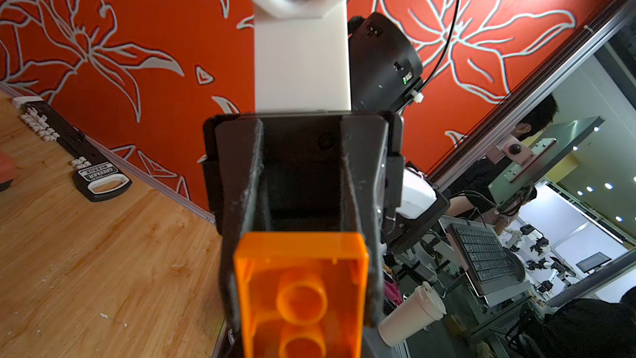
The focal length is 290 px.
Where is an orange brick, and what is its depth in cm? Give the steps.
Pixel: (301, 331)
Edges: (242, 335), (361, 337)
Span in the image = sqrt((361 - 242)^2 + (337 - 335)^2) = 119 px
True span: about 3.1 cm
Depth = focal length * true span / span in the image = 290 * 3.1 / 119 = 7.6 cm
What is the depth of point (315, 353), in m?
0.077
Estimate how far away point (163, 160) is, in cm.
74.3
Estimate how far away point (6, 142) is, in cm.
52.8
